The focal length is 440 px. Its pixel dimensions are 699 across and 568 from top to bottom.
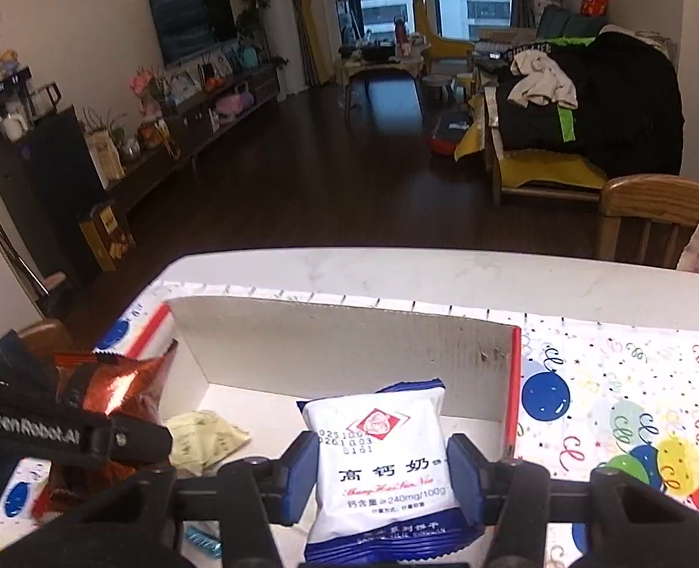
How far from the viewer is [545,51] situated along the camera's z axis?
5.147 ft

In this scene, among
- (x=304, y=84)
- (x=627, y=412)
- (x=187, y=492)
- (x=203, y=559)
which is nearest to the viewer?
(x=187, y=492)

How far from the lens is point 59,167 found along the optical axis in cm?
183.1

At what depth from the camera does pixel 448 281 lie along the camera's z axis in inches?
18.47

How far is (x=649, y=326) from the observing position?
366mm

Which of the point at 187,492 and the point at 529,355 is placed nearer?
the point at 187,492

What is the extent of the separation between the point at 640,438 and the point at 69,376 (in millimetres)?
386

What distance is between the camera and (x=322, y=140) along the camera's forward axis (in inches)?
118.05

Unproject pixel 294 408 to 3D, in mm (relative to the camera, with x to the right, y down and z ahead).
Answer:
(-48, 106, 367)

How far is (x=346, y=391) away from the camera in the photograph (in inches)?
13.82

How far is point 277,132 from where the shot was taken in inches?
130.87

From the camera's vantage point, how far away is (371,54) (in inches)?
116.72

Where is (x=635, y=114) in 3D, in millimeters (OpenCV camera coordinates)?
(1092, -710, 1372)

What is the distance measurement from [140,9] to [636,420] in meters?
3.630

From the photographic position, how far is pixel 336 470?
123 mm

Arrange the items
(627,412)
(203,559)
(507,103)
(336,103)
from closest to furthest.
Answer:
1. (203,559)
2. (627,412)
3. (507,103)
4. (336,103)

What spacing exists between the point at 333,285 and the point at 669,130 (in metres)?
1.702

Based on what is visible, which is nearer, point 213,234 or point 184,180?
point 213,234

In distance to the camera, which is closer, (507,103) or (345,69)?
(507,103)

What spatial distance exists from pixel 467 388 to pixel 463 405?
2.1cm

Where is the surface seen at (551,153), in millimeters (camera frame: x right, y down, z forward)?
(830, -573, 1656)

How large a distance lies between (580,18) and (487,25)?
6.098ft

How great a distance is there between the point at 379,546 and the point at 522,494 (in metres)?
0.055
